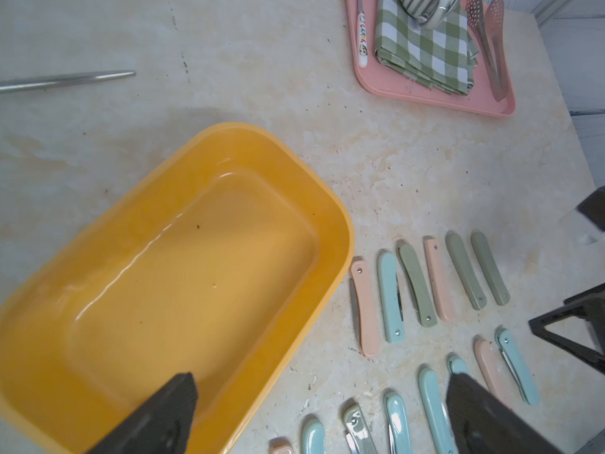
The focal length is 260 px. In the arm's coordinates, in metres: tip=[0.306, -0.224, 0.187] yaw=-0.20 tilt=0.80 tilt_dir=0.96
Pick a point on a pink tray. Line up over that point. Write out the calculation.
Pink tray: at (379, 78)
Spot straight below the gripper: (241, 328)
Offset right in the image ≈ 0.172 m
Offset up in the image ≈ 0.309 m
Image right, in the arm's axes = (cos(yaw), sin(yaw)) = (cos(-0.20), sin(-0.20)) = (0.980, -0.199)
Image up, in the arm's axes = (-sin(yaw), cos(yaw)) = (0.199, 0.980)
Move = offset right × image right + offset up × image up = 0.172 × (0.980, -0.199) + 0.309 × (0.199, 0.980) = (0.230, 0.269) m
Goal = tip + move = (0.306, -0.224) + (0.230, 0.269) = (0.536, 0.045) m
Distance to move = √(0.230² + 0.269²) = 0.354 m
Already lined up (within 0.02 m)? 0.354 ≥ 0.02, so no
